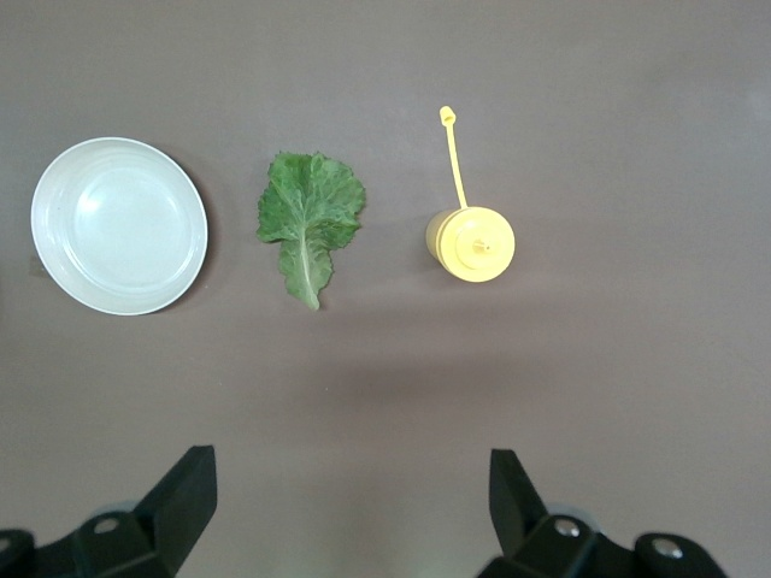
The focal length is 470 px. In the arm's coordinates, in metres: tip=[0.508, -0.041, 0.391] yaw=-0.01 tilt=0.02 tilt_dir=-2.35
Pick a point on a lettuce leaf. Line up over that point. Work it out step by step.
Lettuce leaf: pixel (311, 201)
Spot straight below the gripper: (381, 297)
Offset right in the image ≈ -0.076 m
Offset up in the image ≈ 0.113 m
Image right, in the arm's axes = (cos(yaw), sin(yaw)) = (cos(-0.01), sin(-0.01)) = (1.000, -0.010)
Image up, in the arm's axes = (-sin(yaw), cos(yaw)) = (0.010, 1.000)
Move = offset right · image right + offset up · image up = -0.076 · (1.000, -0.010) + 0.113 · (0.010, 1.000) = (-0.075, 0.114) m
Goal = tip + move = (0.508, -0.041) + (-0.075, 0.114) = (0.433, 0.073) m
Distance to move = √((-0.075)² + 0.114²) = 0.136 m
Lined up to begin with (within 0.02 m)? 0.136 ≥ 0.02, so no
